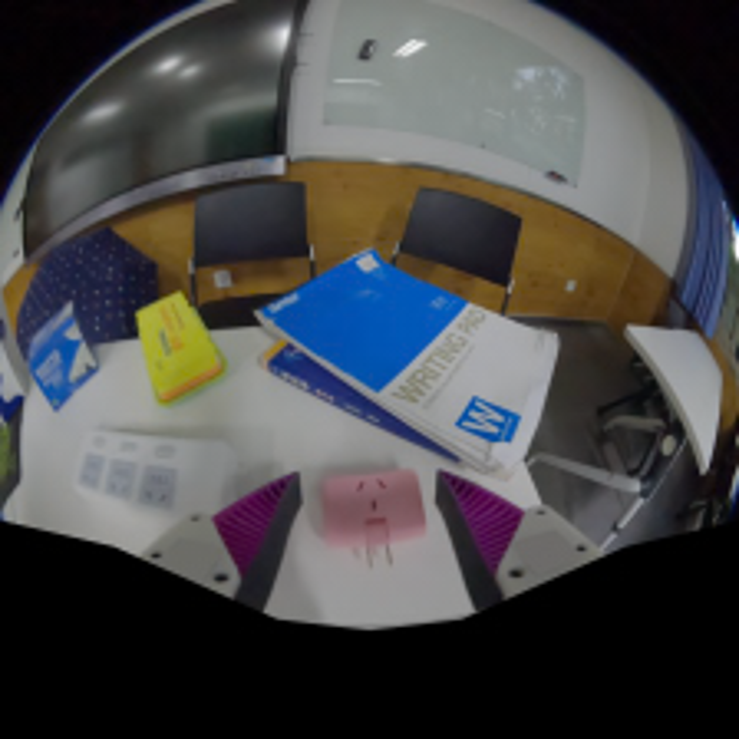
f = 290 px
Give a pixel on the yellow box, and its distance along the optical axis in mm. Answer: [176, 341], 259 mm
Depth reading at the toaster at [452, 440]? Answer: Toaster not found
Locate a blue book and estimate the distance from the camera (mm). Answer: [381, 321], 323 mm
